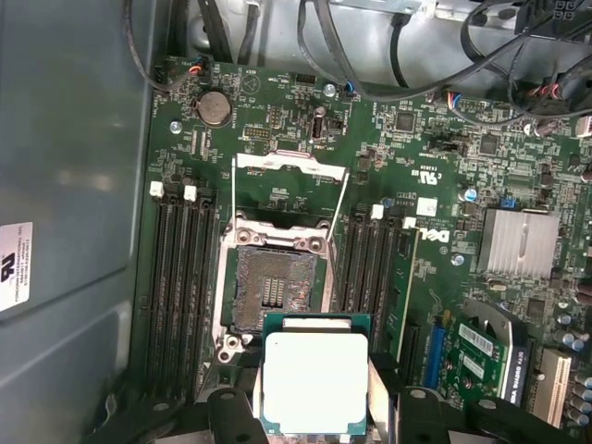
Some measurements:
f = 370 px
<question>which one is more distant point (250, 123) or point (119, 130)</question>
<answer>Point (250, 123)</answer>
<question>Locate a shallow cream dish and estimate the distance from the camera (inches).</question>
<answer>Shallow cream dish not visible</answer>
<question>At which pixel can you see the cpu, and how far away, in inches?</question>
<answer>(314, 381), 5.8 inches</answer>
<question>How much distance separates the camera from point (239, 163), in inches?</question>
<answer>9.3 inches</answer>
